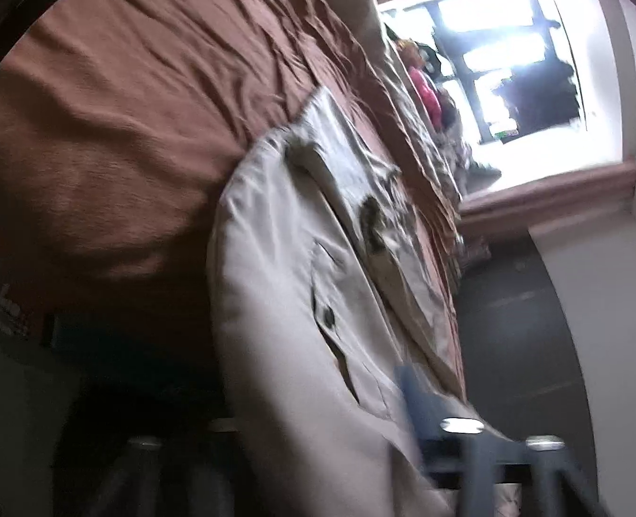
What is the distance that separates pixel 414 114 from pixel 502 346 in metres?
1.439

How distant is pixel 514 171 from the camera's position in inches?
74.77

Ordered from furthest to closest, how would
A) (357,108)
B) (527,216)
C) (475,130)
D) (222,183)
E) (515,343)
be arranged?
1. (475,130)
2. (527,216)
3. (515,343)
4. (357,108)
5. (222,183)

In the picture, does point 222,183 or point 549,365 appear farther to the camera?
point 549,365

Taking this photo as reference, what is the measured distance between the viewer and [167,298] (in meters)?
0.124

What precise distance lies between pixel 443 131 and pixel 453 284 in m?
1.072

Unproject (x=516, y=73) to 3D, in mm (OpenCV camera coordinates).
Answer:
(1366, -1407, 1417)

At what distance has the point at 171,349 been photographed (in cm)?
12.7

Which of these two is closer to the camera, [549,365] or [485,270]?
[549,365]

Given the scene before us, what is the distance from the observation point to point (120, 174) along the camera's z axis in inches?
4.45

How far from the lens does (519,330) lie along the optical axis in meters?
1.491

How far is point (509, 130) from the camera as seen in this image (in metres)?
1.732

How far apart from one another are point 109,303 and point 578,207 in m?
2.640

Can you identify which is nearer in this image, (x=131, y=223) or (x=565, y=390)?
(x=131, y=223)

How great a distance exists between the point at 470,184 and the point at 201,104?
7.814ft

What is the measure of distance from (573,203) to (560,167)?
0.998 ft

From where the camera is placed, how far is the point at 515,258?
6.027 ft

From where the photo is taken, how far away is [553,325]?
1.378m

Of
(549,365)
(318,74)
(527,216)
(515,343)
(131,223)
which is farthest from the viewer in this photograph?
(527,216)

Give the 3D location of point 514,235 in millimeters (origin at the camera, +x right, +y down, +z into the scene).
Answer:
(1548, -225, 1934)

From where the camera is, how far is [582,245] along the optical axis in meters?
1.554

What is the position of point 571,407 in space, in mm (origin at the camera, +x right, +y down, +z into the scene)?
(1424, 801, 1003)

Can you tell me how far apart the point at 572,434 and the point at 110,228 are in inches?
75.67
